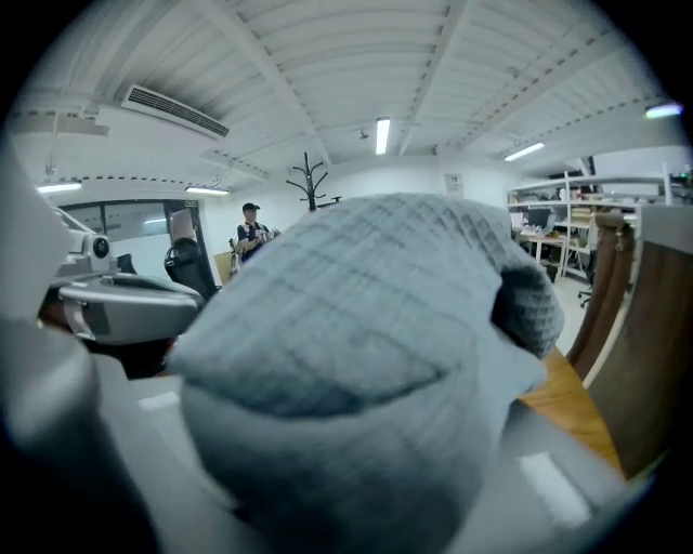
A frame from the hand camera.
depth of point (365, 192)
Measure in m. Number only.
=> 3.71
